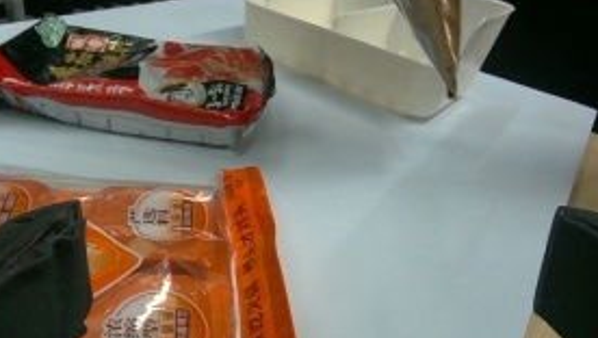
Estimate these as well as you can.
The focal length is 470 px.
The distance from the camera to the surface at (x=586, y=14) comes out to 65 cm.
Taking depth into account, the surface at (x=586, y=14) and the surface at (x=354, y=172) are 51 cm apart.
The surface at (x=98, y=202) lies at roughly 22 cm from the camera.
The range from the camera to the surface at (x=596, y=72) is 67 cm.
Relative to the camera, the surface at (x=354, y=172) sits at a depth of 33 cm.
